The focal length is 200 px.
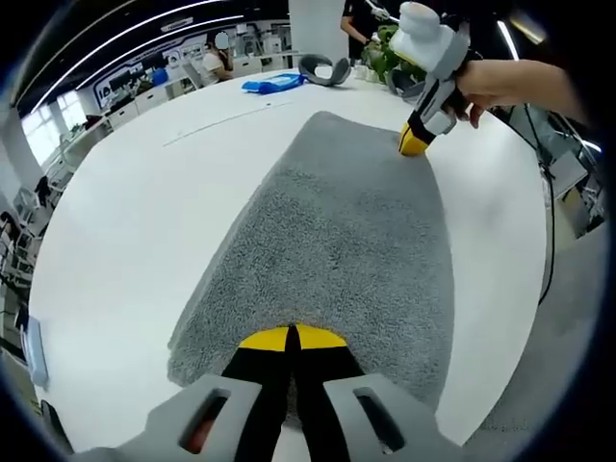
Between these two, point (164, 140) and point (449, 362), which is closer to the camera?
point (449, 362)

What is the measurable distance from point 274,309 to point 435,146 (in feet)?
1.180

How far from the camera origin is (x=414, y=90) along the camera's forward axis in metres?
0.393

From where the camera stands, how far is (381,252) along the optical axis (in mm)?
132

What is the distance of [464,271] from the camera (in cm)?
14.1

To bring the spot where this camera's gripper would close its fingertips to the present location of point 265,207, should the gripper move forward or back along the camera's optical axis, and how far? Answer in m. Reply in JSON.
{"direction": "forward", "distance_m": 0.029}

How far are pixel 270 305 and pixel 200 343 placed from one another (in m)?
0.051

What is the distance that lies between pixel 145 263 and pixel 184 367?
0.116m

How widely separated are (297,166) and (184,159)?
0.666 ft

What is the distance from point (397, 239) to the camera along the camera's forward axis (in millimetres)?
137

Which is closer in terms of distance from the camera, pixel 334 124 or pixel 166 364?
pixel 166 364

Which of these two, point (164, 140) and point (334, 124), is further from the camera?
point (164, 140)

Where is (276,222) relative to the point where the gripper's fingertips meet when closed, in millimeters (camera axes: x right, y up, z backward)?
(-14, 59, -21)

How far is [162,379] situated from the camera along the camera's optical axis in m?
0.096

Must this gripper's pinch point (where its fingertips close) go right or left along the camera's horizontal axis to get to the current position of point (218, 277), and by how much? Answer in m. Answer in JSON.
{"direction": "left", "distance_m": 0.051}

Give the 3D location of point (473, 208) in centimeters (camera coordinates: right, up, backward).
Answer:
(22.1, 3.3, -18.8)

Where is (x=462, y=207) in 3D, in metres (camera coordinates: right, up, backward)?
(0.199, 0.033, -0.189)

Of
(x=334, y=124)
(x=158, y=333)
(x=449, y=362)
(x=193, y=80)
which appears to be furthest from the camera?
(x=193, y=80)

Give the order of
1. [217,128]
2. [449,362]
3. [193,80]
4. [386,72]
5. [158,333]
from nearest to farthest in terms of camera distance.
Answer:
[449,362]
[158,333]
[217,128]
[386,72]
[193,80]

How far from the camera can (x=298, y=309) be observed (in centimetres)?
11.3

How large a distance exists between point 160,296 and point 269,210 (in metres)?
0.119

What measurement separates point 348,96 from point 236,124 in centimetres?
30.3

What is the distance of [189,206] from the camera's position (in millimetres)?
198

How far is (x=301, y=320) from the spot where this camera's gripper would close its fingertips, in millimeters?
16

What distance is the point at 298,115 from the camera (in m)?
0.334

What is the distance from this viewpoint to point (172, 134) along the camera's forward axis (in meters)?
0.342

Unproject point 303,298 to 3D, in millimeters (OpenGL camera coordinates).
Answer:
(2, -38, -116)
